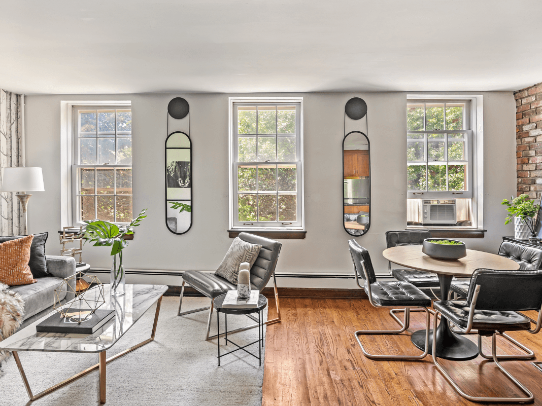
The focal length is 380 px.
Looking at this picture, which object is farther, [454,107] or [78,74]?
[454,107]

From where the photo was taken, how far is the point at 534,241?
3.89 meters

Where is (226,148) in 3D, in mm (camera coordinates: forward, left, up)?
(4657, 550, 680)

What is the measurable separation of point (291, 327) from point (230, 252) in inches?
38.6

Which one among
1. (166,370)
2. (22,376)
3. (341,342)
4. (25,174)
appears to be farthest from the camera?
(25,174)

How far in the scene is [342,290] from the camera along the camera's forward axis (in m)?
4.67

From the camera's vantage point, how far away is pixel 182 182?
4.69 metres

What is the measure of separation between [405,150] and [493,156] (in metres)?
1.04

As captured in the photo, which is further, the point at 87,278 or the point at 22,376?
the point at 87,278

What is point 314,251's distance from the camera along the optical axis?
4.70 metres

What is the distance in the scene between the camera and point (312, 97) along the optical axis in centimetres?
459

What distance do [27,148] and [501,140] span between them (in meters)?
5.85

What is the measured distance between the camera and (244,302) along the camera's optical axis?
2944 millimetres

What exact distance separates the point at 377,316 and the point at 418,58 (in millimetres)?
2571

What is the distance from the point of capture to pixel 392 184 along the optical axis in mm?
4625

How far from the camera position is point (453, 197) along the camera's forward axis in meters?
4.70

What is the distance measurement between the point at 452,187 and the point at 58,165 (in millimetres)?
4950

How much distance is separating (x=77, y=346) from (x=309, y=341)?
191 centimetres

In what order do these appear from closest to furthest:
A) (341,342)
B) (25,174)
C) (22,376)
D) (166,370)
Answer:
(22,376) < (166,370) < (341,342) < (25,174)

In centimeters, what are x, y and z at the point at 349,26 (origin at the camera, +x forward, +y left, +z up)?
(258, -54, 122)

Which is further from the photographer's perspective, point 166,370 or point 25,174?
point 25,174

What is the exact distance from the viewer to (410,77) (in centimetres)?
393

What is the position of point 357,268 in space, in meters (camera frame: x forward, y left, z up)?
(3.36, -0.75, -0.57)
